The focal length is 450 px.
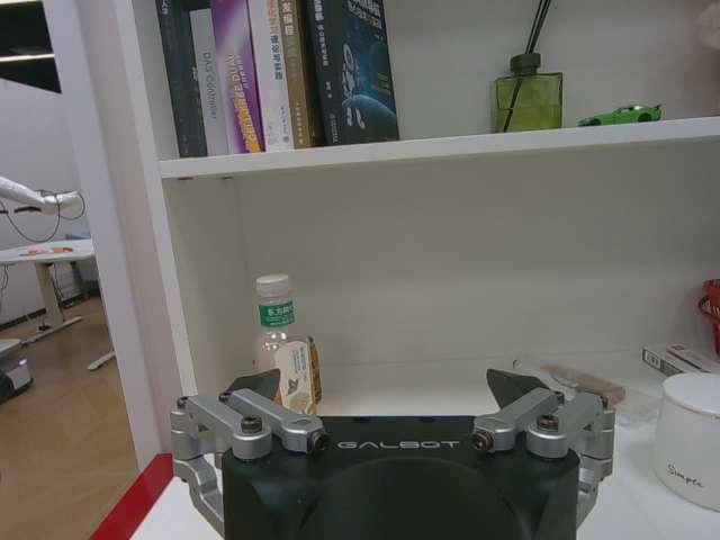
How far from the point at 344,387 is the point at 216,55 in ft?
1.577

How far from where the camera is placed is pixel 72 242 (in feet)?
11.157

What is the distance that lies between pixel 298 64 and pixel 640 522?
0.547m

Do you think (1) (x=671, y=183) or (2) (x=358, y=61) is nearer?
(2) (x=358, y=61)

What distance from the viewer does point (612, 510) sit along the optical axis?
1.278 ft

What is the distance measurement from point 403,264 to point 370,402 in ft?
0.732

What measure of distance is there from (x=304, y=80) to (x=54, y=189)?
15.033 ft

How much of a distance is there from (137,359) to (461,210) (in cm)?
61.6

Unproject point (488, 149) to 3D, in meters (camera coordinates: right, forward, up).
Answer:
(0.129, 0.451, 0.130)

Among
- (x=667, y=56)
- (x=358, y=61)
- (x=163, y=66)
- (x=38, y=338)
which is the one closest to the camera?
(x=163, y=66)

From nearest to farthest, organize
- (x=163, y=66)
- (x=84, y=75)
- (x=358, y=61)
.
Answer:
1. (x=163, y=66)
2. (x=358, y=61)
3. (x=84, y=75)

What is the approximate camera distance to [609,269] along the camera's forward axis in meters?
0.700

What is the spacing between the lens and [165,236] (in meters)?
0.483

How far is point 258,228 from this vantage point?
0.718m

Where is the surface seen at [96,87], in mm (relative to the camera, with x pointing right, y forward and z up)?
(-417, 689, 298)

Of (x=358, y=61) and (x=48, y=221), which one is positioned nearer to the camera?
(x=358, y=61)

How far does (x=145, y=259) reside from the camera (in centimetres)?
74.9

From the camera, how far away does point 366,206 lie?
0.701 m

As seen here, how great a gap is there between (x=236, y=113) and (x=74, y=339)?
143.81 inches

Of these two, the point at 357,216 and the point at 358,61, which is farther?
the point at 357,216

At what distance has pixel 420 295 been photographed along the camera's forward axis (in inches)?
28.67

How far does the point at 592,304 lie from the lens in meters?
0.714

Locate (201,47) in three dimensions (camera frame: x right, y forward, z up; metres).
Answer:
(-0.185, 0.510, 0.266)
